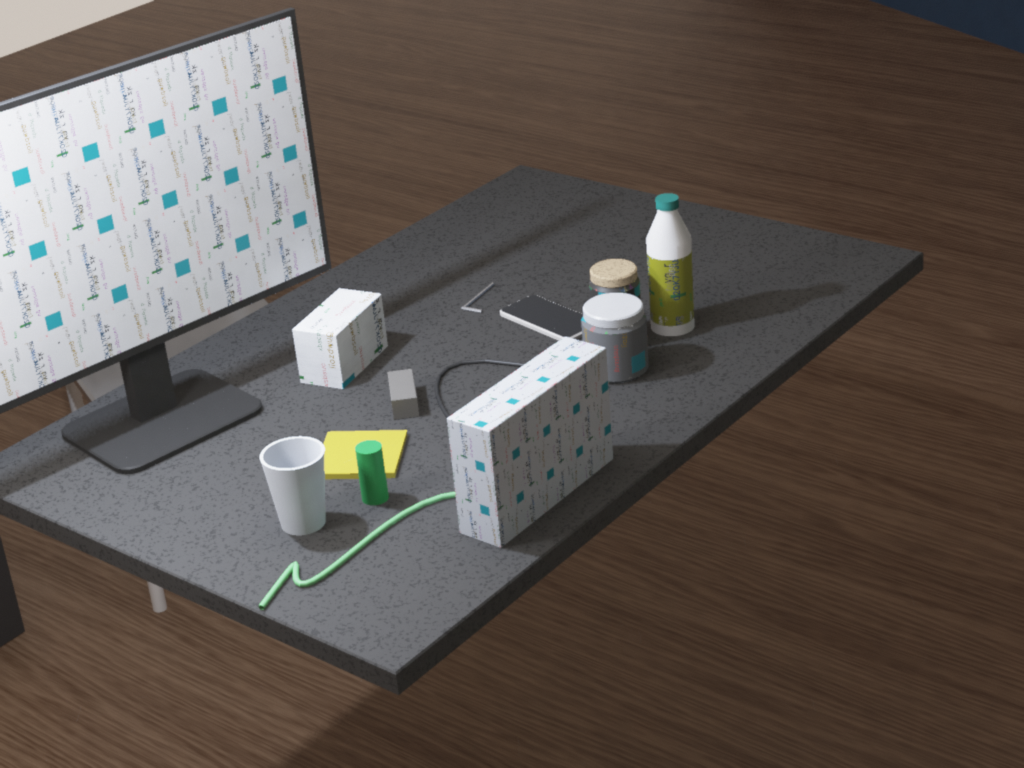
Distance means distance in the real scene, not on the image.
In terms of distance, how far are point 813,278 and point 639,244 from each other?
11.19 inches

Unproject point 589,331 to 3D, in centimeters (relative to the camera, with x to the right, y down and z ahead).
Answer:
(9.9, -6.7, 229.9)

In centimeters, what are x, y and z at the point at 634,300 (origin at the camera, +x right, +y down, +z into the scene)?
(15.7, -10.7, 231.8)

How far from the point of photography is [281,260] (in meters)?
2.38

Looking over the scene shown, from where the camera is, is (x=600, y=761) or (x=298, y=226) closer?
(x=298, y=226)

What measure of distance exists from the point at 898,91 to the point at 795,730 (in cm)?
320.9

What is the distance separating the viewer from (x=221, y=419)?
230.6 centimetres

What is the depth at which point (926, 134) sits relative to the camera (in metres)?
5.50

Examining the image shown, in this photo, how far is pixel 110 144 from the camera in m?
2.15

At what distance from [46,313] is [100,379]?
1375 mm

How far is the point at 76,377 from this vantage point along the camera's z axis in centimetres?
221.5

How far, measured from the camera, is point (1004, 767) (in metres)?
3.01

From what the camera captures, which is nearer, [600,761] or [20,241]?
[20,241]

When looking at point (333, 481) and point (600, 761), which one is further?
point (600, 761)

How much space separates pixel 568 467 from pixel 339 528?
10.73 inches

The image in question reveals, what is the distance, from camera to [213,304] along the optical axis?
232.5cm

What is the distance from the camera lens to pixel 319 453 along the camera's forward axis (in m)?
2.07
